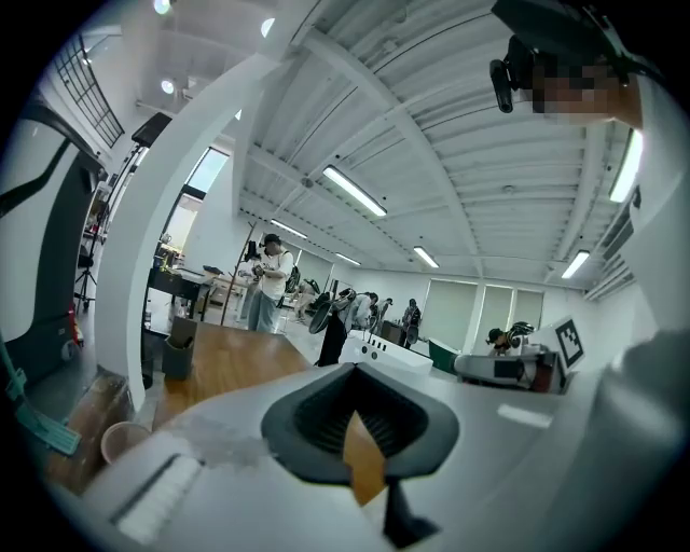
Question: What's the distance from my viewpoint to the surface at (353, 220)?
Answer: About 3.08m.

Question: From the camera's point of view, is the table at pixel (226, 362) more than 0.9m away? Reply YES or NO.
Answer: NO.

Question: depth of the surface at (390, 250)
Answer: About 4.42m.

